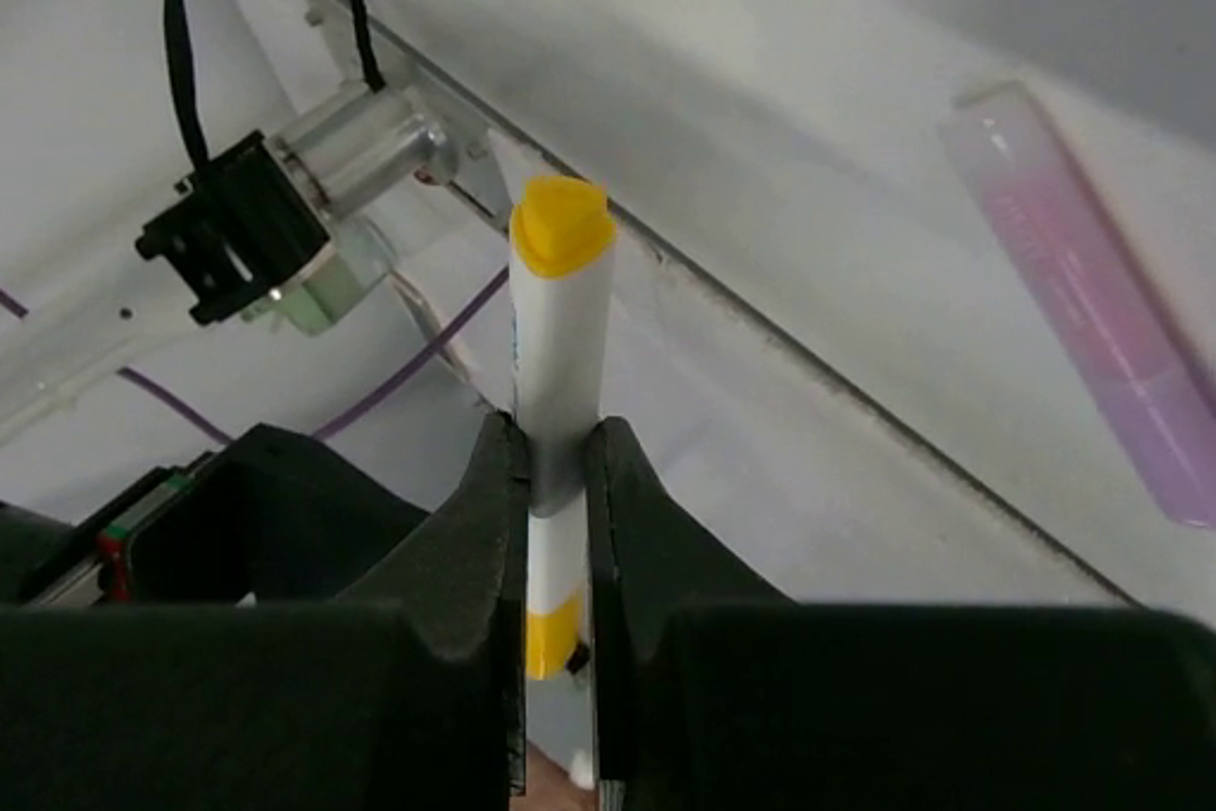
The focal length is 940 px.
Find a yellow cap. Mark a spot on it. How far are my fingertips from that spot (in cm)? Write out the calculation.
Where the fingertips would meet: pixel (563, 428), depth: about 14.9 cm
Yellow cap: pixel (560, 222), depth: about 11.1 cm
Forward = object depth - fingertip depth = 11.1 - 14.9 = -3.8 cm
Right of the fingertips: about 0.0 cm
Down from the fingertips: about -3.0 cm
Total distance = sqrt(forward^2 + right^2 + down^2) = sqrt((-3.8)^2 + 0.0^2 + (-3.0)^2) = 4.8 cm
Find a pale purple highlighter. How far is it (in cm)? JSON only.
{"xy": [1010, 160], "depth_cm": 20.7}
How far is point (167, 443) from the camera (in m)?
1.104
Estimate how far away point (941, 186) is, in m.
0.244
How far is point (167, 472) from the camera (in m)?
0.253
